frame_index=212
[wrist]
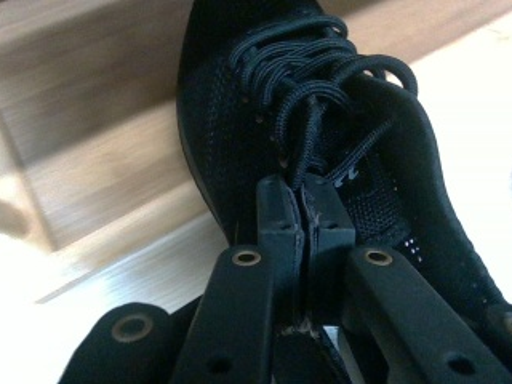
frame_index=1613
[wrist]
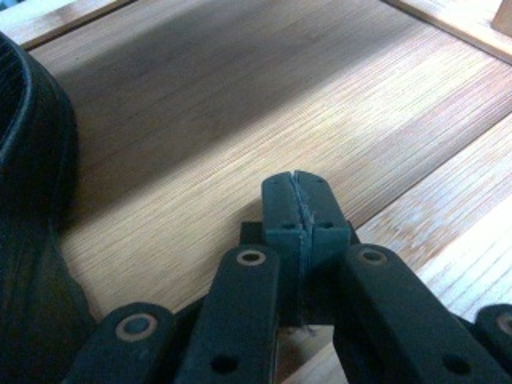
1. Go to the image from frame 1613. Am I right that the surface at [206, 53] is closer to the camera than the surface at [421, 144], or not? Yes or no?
no
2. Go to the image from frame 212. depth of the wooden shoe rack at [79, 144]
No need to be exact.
22 cm, roughly.
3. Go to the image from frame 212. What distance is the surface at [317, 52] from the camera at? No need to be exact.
14 cm or so.
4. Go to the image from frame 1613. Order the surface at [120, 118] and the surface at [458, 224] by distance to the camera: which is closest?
The closer one is the surface at [458, 224].
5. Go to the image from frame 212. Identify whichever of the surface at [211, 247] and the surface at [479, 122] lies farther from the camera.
The surface at [479, 122] is the more distant one.
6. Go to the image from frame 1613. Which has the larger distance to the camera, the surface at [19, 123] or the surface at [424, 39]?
The surface at [424, 39] is the more distant one.
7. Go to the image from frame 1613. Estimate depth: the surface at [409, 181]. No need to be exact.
The camera is 12 cm from the surface at [409, 181].
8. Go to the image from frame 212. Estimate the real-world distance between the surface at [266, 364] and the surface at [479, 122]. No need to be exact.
26 cm
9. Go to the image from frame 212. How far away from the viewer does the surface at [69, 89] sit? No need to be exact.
Around 23 cm.
